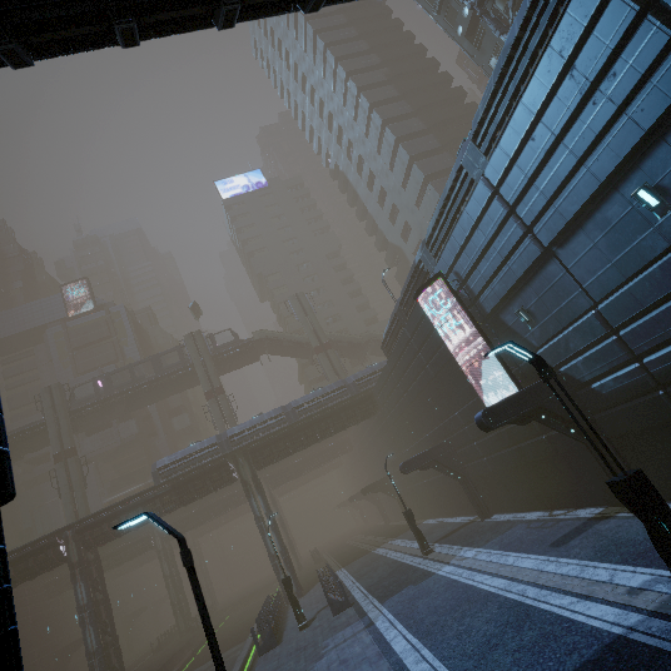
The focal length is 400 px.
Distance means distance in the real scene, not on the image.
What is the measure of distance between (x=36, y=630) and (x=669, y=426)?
191 feet

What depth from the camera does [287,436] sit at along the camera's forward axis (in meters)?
34.4

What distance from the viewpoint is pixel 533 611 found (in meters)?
10.1

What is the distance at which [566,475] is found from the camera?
16548mm

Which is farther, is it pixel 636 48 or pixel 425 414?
pixel 425 414

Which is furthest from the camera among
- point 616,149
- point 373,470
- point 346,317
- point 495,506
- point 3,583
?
point 346,317

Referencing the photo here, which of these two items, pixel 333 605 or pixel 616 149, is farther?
pixel 333 605

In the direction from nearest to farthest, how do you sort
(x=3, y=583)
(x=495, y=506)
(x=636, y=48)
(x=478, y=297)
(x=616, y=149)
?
(x=3, y=583) < (x=636, y=48) < (x=616, y=149) < (x=478, y=297) < (x=495, y=506)

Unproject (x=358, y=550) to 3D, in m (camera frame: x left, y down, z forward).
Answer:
(-2.32, 21.48, 39.84)

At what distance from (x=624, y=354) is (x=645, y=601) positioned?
21.2ft

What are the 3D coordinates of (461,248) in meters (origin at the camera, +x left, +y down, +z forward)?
(-5.32, -3.67, 17.02)

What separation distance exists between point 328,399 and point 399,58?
4360cm

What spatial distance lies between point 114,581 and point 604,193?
254 feet

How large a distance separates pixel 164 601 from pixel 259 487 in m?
55.3

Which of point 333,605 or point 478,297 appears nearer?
point 478,297

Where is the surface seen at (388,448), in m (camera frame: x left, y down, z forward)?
(-5.26, 11.22, 39.53)

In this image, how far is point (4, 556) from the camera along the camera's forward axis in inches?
103

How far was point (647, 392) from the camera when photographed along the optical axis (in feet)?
38.9

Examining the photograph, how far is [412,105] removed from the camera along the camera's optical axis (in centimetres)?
4594

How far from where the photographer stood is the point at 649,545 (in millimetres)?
10452

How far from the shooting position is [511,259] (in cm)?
1457

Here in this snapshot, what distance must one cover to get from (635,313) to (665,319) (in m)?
0.75

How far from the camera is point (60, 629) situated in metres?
45.2
